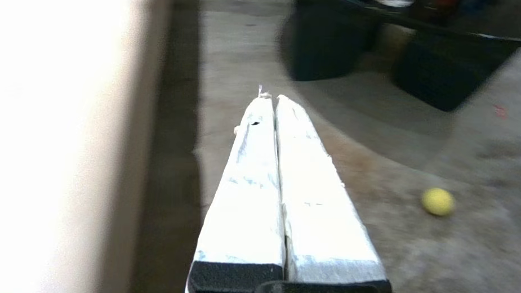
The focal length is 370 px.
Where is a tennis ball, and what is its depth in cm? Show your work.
Location: (438, 200)
Edge pixels: (435, 216), (441, 188)
Size in pixels = √((441 - 435)² + (216 - 188)²) = 29 px
Real size ≈ 7.1 cm
Depth = focal length · real size / size in pixels = 370 · 7.1 / 29 = 90.6 cm
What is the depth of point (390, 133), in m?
1.11
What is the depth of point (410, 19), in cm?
69.5
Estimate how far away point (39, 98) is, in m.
0.45
